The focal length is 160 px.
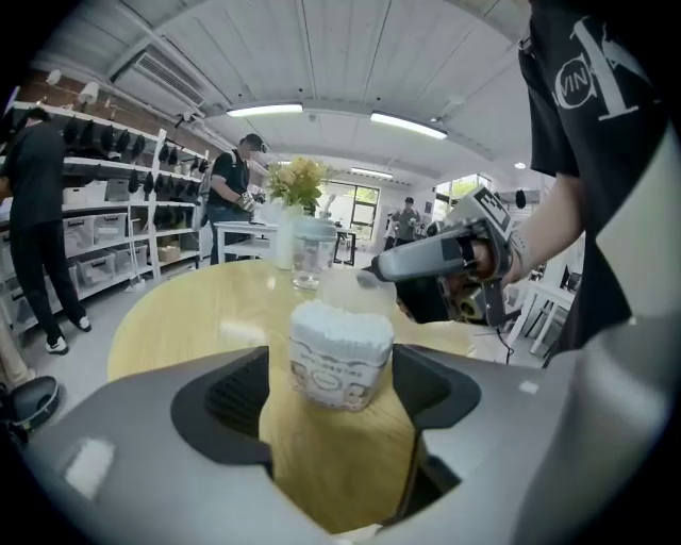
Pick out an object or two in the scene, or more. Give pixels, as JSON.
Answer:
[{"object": "container", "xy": [341, 357]}, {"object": "lid", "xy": [356, 293]}]

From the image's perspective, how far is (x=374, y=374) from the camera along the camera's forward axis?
0.301 feet

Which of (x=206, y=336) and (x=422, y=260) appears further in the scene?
(x=206, y=336)

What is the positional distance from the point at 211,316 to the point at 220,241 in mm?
1366

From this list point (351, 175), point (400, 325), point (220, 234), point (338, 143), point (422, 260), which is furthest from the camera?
point (351, 175)

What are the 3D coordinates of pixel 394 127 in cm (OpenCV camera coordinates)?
(111.0, -268.9, 232.6)

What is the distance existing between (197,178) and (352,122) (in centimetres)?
299.2

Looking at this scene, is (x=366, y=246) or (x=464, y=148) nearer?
(x=464, y=148)

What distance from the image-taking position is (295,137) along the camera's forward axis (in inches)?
126.57

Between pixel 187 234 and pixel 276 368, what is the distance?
3550 mm

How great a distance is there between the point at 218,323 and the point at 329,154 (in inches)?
190.64

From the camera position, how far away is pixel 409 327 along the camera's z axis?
0.855 feet

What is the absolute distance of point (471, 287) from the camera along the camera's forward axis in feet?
0.415

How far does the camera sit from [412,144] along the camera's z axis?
9.095 ft

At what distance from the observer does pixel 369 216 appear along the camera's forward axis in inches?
229.52

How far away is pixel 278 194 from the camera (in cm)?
37.1

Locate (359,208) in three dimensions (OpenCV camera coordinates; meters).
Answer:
(0.882, -2.290, 5.709)

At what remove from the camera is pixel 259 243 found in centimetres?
165.8
